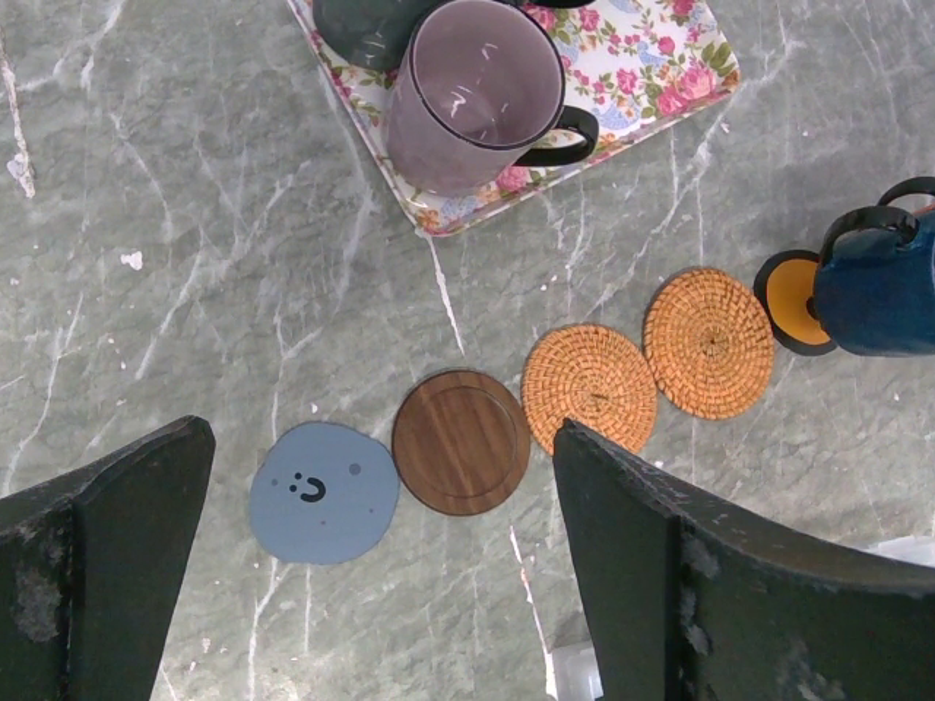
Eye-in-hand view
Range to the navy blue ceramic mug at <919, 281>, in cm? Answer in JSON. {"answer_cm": 34.8}
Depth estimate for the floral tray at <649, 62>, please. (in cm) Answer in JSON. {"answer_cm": 47.0}
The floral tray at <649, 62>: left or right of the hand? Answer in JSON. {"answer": "right"}
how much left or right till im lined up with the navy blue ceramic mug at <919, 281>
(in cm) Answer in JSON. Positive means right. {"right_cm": 29.2}
